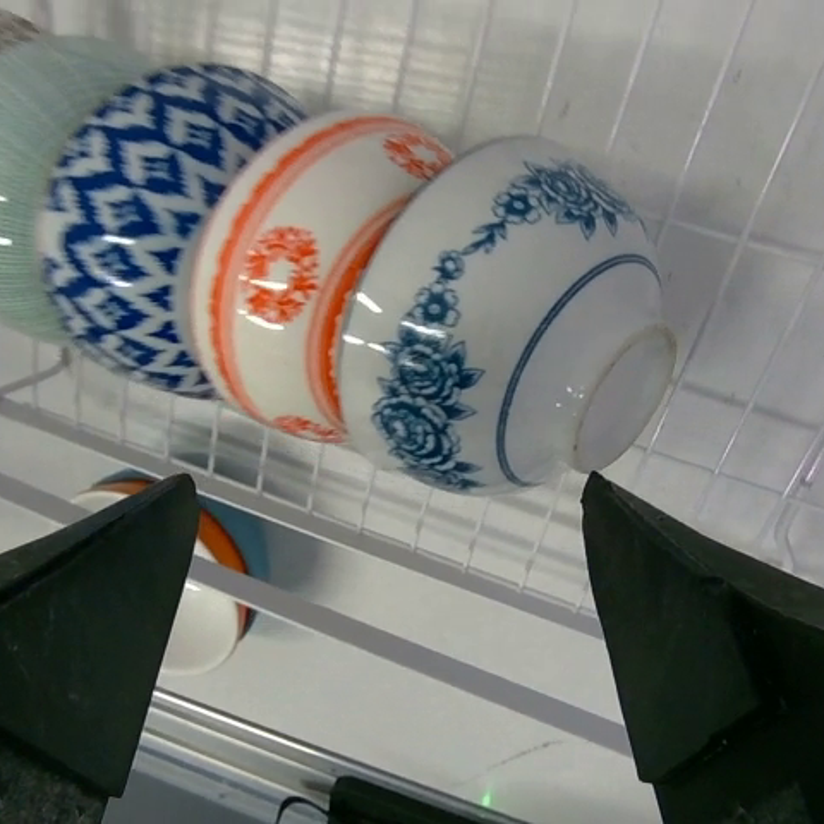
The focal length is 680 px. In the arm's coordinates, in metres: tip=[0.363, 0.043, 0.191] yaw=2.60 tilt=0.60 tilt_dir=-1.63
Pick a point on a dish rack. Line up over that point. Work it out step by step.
Dish rack: at (771, 133)
Where the gripper would land: (434, 431)
Error right in the picture: about 0.091 m
Error up in the picture: about 0.080 m
Picture right, in the arm's axes = (cos(yaw), sin(yaw)) = (cos(2.60), sin(2.60)) = (-0.857, 0.516)
Picture up, in the arm's axes = (-sin(yaw), cos(yaw)) = (-0.516, -0.857)
Move = error right * picture right + error up * picture up = 0.091 * (-0.857, 0.516) + 0.080 * (-0.516, -0.857) = (-0.119, -0.022) m
New position = tip + move = (0.363, 0.043) + (-0.119, -0.022) = (0.244, 0.021) m
Distance to move = sqrt((-0.119)^2 + (-0.022)^2) = 0.121 m
Lined up before the move (within 0.02 m)? 0.121 >= 0.02, so no
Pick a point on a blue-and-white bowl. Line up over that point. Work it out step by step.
Blue-and-white bowl: at (139, 175)
Where the gripper would land: (434, 431)
Error right in the picture: about -0.088 m
Error up in the picture: about 0.066 m
Picture right, in the arm's axes = (cos(yaw), sin(yaw)) = (cos(2.60), sin(2.60)) = (-0.857, 0.516)
Picture up, in the arm's axes = (-sin(yaw), cos(yaw)) = (-0.516, -0.857)
Move = error right * picture right + error up * picture up = -0.088 * (-0.857, 0.516) + 0.066 * (-0.516, -0.857) = (0.041, -0.102) m
New position = tip + move = (0.363, 0.043) + (0.041, -0.102) = (0.404, -0.059) m
Distance to move = sqrt(0.041^2 + (-0.102)^2) = 0.110 m
Lined up before the move (within 0.02 m)? 0.110 >= 0.02, so no
